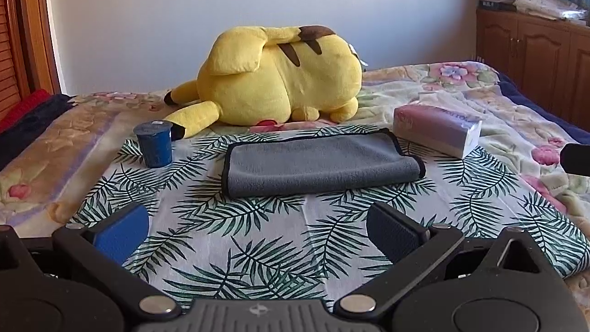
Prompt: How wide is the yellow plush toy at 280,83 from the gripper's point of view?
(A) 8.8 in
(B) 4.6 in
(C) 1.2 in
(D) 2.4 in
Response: A

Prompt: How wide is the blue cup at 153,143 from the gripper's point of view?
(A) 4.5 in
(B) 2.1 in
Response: B

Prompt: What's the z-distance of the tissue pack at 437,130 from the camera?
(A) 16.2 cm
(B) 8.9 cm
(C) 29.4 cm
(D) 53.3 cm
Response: D

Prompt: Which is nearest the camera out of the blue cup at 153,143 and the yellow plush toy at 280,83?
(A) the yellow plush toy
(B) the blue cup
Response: B

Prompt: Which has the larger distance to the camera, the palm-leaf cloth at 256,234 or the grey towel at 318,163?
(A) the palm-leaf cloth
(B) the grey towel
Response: B

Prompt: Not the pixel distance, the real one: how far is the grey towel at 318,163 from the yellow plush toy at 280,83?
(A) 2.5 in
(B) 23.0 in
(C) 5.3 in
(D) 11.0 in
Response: D

